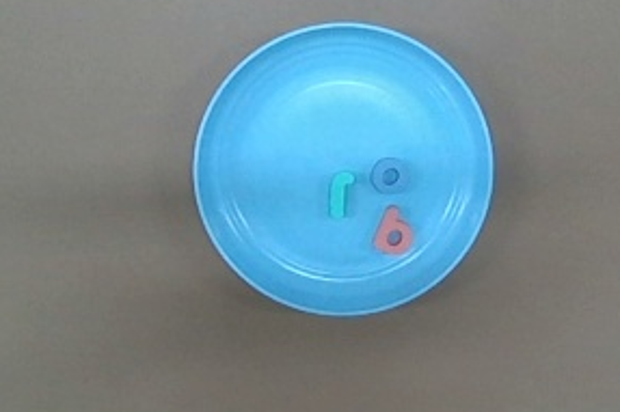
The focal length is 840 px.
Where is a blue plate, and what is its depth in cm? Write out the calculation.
Position in the image: (344, 160)
Opposite edges: (195, 170), (491, 170)
Apparent size = 491 - 195 = 296 px
Physical size ≈ 19.6 cm
Distance from the camera = focal length × physical size / apparent size = 840 × 19.6 / 296 = 55.6 cm
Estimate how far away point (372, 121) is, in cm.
56.7
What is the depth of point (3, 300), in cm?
58.4
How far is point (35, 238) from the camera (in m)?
0.578
